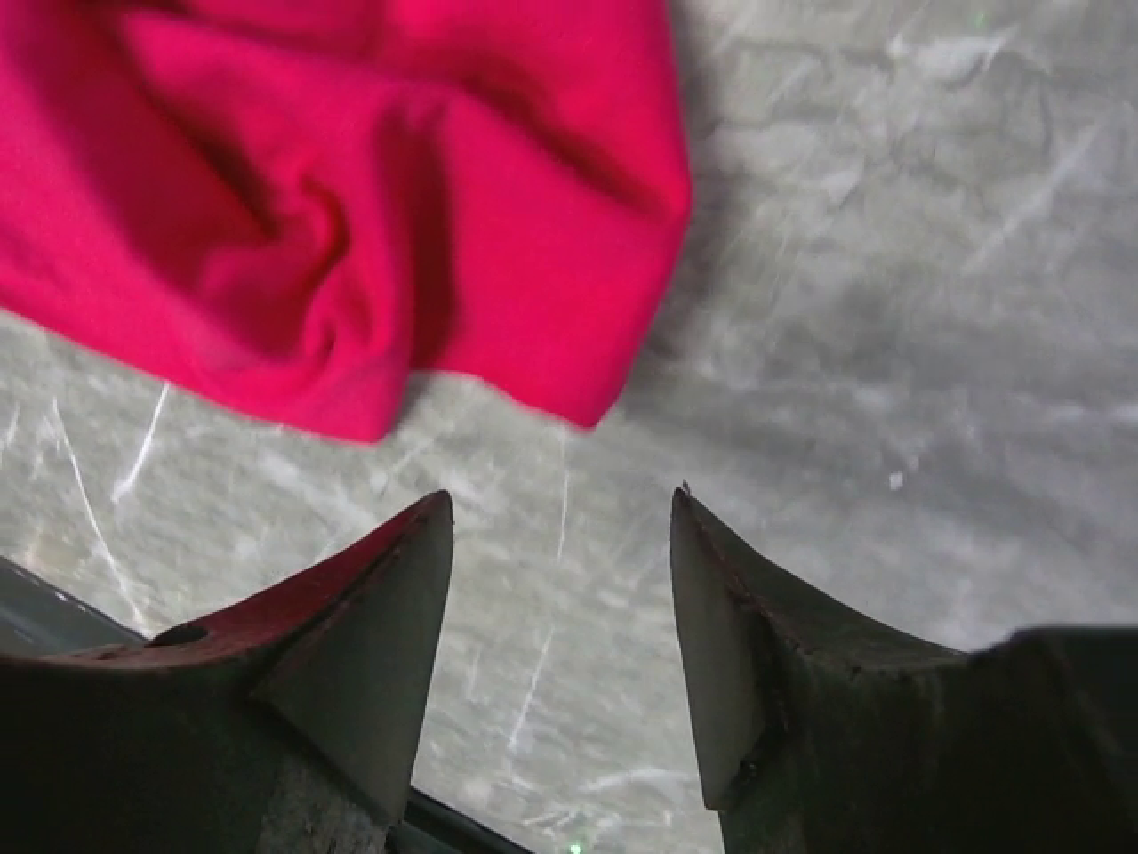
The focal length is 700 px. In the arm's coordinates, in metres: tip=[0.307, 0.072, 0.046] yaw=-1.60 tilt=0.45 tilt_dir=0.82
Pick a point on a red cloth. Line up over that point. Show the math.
Red cloth: pixel (287, 205)
Going straight down, the gripper lands at: (611, 421)
Error right in the picture ≈ -0.075 m
Error up in the picture ≈ 0.052 m
Picture right, in the arm's axes = (cos(yaw), sin(yaw)) = (cos(-1.60), sin(-1.60)) = (-0.029, -1.000)
Picture up, in the arm's axes = (-sin(yaw), cos(yaw)) = (1.000, -0.029)
Move = error right · picture right + error up · picture up = -0.075 · (-0.029, -1.000) + 0.052 · (1.000, -0.029) = (0.054, 0.073) m
Goal = tip + move = (0.307, 0.072) + (0.054, 0.073) = (0.361, 0.145) m
Distance to move = √(0.054² + 0.073²) = 0.091 m
Lined up before moving (within 0.02 m)? 0.091 ≥ 0.02, so no
